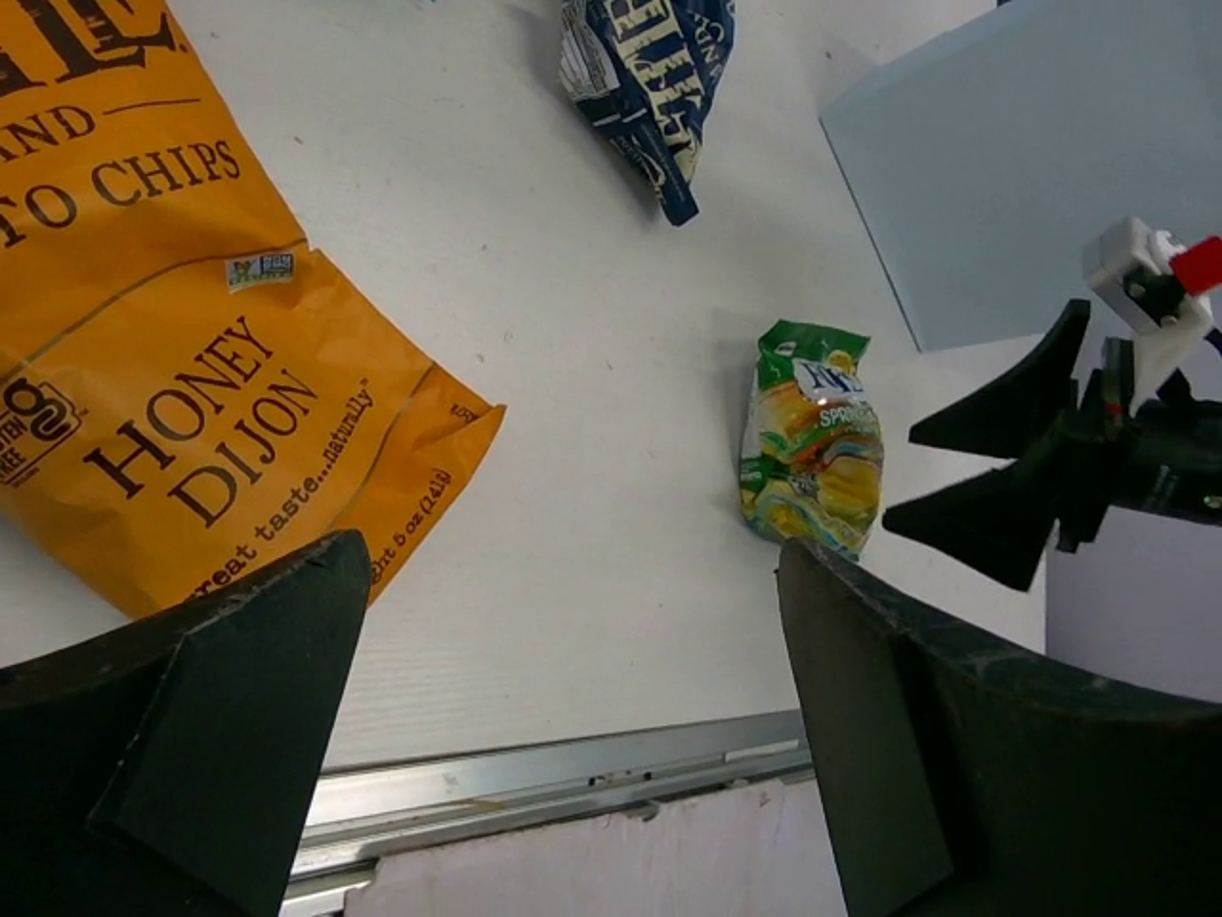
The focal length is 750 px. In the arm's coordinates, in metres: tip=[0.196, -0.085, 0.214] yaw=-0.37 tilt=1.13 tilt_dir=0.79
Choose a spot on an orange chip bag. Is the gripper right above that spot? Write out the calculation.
Orange chip bag: at (214, 405)
Going straight down, the gripper lands at: (269, 543)
Gap right in the picture ≈ -0.034 m
Gap up in the picture ≈ 0.046 m
Picture right, in the arm's axes = (cos(yaw), sin(yaw)) = (cos(-0.37), sin(-0.37)) = (0.932, -0.362)
Picture up, in the arm's axes = (-sin(yaw), cos(yaw)) = (0.362, 0.932)
Move = gap right * picture right + gap up * picture up = -0.034 * (0.932, -0.362) + 0.046 * (0.362, 0.932) = (-0.015, 0.055) m
Goal = tip + move = (0.196, -0.085) + (-0.015, 0.055) = (0.181, -0.030) m
Distance to move = sqrt((-0.015)^2 + 0.055^2) = 0.057 m
Lined up (within 0.02 m)? 0.057 >= 0.02, so no
